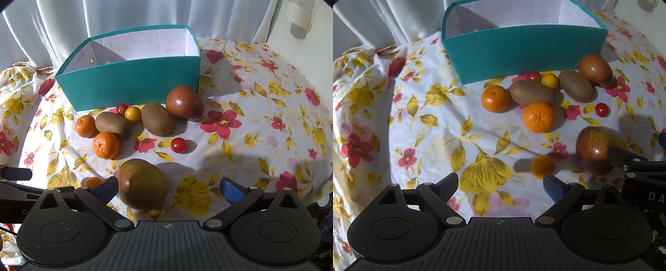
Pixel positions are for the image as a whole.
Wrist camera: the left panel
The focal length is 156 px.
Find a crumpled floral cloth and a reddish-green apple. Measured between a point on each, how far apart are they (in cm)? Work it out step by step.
Crumpled floral cloth: pixel (260, 104), depth ≈ 31.2 cm
Reddish-green apple: pixel (143, 183), depth ≈ 17.0 cm
Offset in the image plane ≈ 27.7 cm
Depth offset = 31.2 - 17.0 = 14.2 cm
Straight-line distance = √(offset in the image plane² + depth offset²) = √(27.7² + 14.2²) = 31.1 cm
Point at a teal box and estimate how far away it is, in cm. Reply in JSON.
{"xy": [129, 83], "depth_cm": 26.4}
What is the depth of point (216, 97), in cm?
32.0
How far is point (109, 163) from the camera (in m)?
0.249
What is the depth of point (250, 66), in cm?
39.5
